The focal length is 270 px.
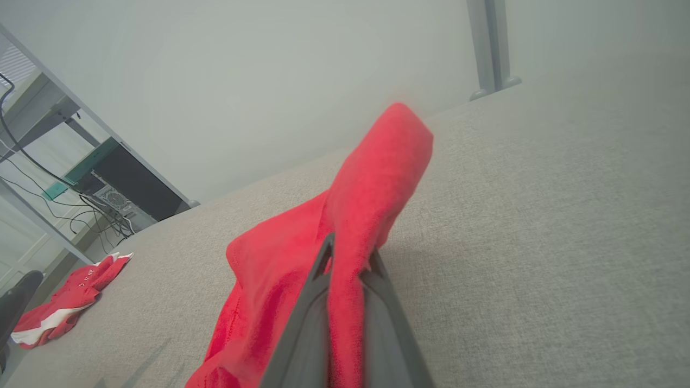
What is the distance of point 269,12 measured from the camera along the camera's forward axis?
561 mm

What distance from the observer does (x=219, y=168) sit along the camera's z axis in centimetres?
82.8

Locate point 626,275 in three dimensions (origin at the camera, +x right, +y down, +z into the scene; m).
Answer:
(0.154, 0.044, 0.137)

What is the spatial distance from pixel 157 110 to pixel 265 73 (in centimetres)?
33.2

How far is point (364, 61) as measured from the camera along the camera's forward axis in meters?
0.60

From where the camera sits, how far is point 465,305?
0.16 m

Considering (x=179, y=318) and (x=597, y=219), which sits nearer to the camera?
(x=597, y=219)

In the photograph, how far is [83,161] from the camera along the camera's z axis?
1156 mm

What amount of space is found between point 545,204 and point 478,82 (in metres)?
0.50

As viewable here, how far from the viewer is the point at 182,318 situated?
27.0cm

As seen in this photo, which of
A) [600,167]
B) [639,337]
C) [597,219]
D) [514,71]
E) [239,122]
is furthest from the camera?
[239,122]

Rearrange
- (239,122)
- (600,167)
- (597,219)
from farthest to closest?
(239,122) > (600,167) > (597,219)

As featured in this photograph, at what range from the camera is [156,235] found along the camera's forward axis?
505mm

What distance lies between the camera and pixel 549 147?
0.23 meters

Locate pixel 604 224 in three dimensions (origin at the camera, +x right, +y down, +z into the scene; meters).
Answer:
(0.163, 0.019, 0.162)

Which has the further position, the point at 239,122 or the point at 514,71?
the point at 239,122

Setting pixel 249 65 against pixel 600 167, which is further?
pixel 249 65

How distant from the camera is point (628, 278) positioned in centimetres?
13.6

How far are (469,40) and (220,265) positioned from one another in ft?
1.99

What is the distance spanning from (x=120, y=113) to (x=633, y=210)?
1013 mm

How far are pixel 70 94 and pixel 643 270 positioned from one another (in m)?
1.09

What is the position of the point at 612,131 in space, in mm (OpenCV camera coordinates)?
(217, -52, 215)

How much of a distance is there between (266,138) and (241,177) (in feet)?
0.59
